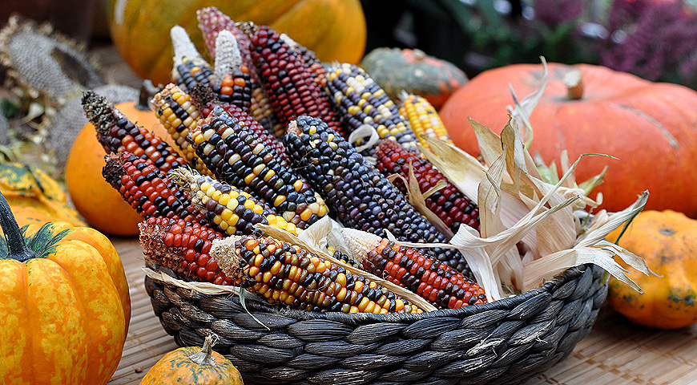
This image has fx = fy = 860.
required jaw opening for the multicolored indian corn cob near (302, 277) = 0.038 meters
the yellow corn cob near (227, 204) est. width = 0.031 meters
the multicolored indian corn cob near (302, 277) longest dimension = 0.145 meters
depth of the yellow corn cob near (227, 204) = 0.589 meters
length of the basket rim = 0.293 meters
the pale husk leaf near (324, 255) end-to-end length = 0.138 meters
